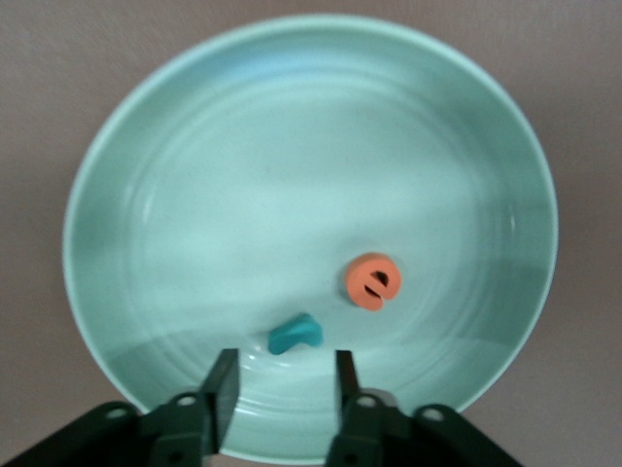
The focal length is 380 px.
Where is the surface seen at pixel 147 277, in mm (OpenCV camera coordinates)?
(-73, 19, 164)

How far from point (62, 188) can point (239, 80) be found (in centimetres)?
8.8

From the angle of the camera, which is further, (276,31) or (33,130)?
(33,130)

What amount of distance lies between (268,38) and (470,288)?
0.142 meters

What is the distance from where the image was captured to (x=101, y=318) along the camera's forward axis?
15.6 cm

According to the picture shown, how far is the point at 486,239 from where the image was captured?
17.3cm

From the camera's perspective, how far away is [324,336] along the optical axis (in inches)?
7.44

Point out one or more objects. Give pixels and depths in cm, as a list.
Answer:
- green plate [175, 175]: 15.0 cm

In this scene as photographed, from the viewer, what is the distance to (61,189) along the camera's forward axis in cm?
15.6

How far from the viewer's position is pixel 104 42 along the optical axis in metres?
0.138

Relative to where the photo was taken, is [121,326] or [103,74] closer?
[103,74]

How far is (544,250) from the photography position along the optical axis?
0.159m

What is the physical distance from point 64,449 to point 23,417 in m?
0.139

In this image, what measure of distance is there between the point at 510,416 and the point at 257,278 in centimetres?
18.1

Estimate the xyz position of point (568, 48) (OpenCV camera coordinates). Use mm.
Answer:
(106, -78, 155)

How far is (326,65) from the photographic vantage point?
0.453ft

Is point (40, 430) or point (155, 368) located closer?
point (155, 368)

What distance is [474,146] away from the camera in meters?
0.155
